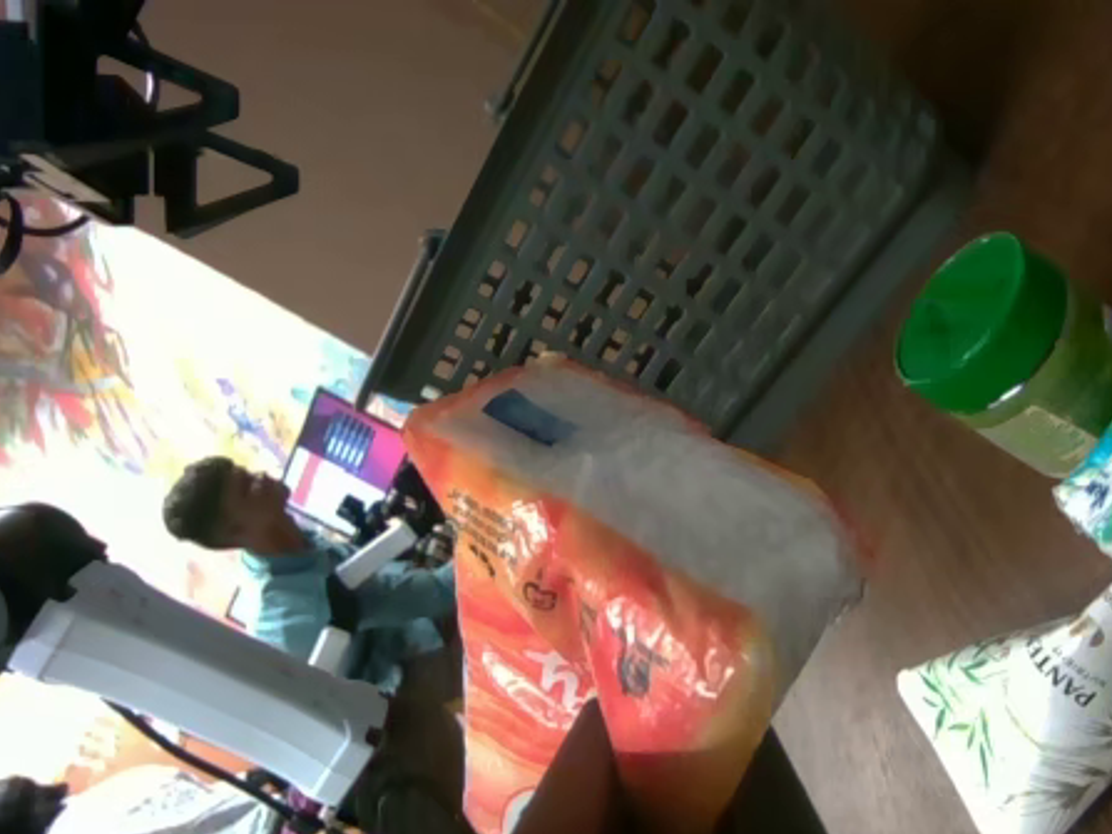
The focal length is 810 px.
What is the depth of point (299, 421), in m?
2.695
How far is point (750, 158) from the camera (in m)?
0.482
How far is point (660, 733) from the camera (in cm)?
7.2
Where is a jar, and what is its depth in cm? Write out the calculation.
Location: (1023, 357)
Edge pixels: (967, 424), (1072, 284)
Size in the image = sqrt((1072 - 967)^2 + (424 - 284)^2) = 175 px
True size ≈ 6.0 cm
Distance from the camera = focal length * true size / size in the image = 810 * 6.0 / 175 = 27.8 cm
